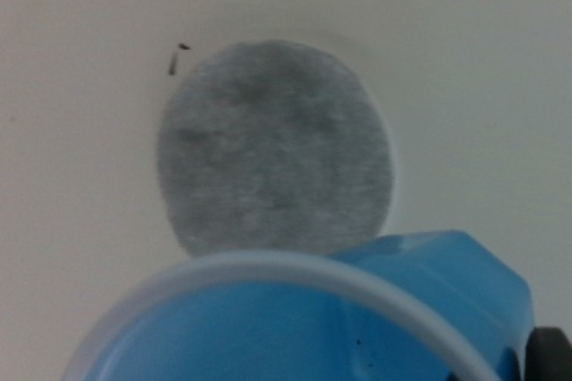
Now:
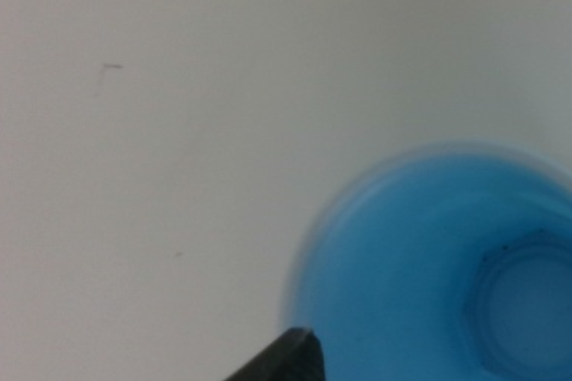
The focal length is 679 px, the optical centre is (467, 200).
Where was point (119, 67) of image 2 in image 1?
out of view
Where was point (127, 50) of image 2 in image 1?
out of view
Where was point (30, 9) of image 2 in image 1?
out of view
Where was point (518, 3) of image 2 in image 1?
out of view
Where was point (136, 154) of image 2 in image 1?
out of view
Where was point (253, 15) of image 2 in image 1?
out of view
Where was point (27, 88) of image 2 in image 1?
out of view
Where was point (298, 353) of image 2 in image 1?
on the gripper
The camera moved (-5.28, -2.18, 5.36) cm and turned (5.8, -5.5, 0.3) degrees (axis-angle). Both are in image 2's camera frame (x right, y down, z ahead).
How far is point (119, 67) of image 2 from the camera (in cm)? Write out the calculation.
Same point in image 1: out of view, so can't triangulate
Estimated depth ~ 24.2 cm
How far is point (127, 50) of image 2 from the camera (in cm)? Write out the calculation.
Same point in image 1: out of view, so can't triangulate
Estimated depth ~ 24.1 cm
